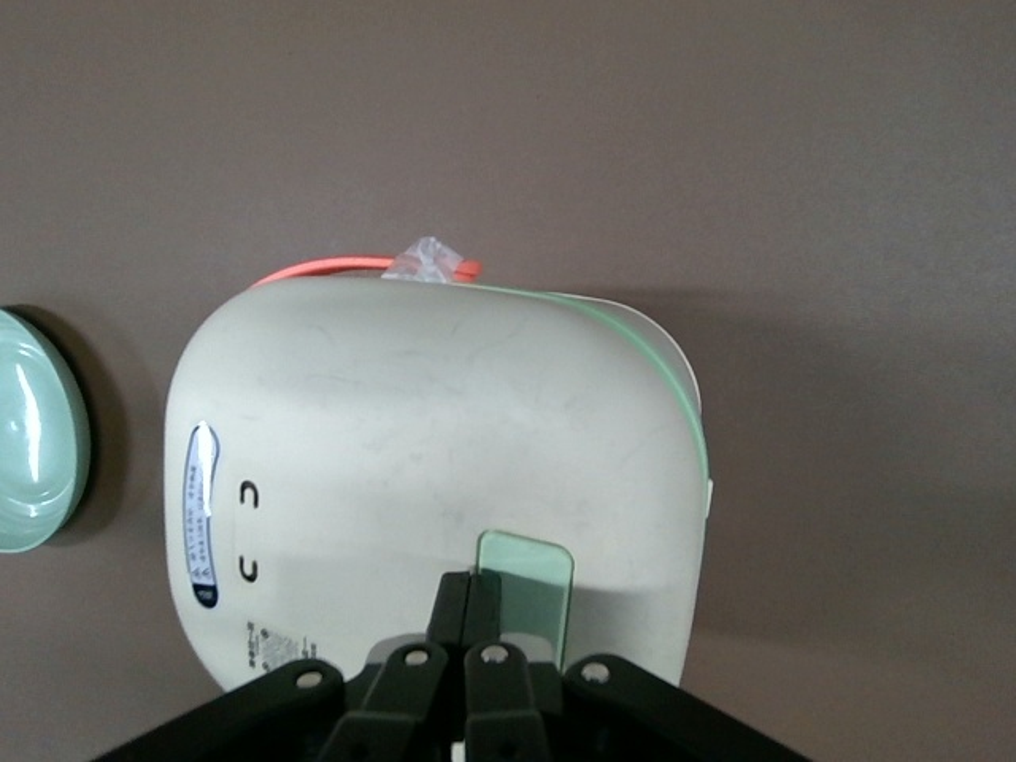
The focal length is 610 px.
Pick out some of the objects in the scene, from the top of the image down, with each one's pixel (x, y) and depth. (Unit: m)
light green bowl: [45, 440], 0.463 m
white plastic container: [335, 448], 0.159 m

